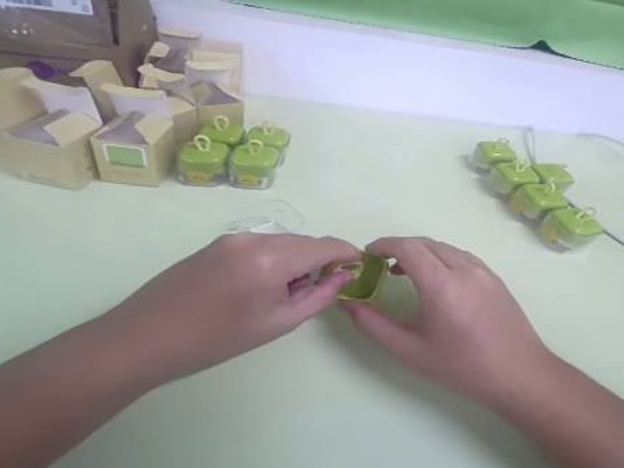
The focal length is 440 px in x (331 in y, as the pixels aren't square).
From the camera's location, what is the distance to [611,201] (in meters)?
0.53

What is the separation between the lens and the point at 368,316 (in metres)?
0.31

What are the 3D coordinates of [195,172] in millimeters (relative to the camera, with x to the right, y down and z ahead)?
(-113, -81, 448)

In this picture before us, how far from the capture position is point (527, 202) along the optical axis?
457 mm

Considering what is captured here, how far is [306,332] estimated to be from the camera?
0.35 m

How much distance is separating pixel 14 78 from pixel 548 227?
0.51m

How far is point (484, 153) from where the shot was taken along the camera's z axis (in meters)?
0.52

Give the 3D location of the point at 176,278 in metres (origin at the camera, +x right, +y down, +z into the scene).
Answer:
(-0.069, 0.028, 0.259)

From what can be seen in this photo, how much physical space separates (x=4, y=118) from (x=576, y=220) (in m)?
0.53

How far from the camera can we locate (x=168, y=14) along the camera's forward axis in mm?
567

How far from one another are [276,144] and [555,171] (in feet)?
1.06

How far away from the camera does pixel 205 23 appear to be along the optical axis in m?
0.56

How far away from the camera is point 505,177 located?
477 mm

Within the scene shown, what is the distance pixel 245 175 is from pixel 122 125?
0.13 metres

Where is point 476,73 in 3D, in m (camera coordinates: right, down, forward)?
(0.236, -0.303, 0.572)

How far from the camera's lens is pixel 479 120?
0.62 metres

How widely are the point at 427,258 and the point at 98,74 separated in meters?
0.37
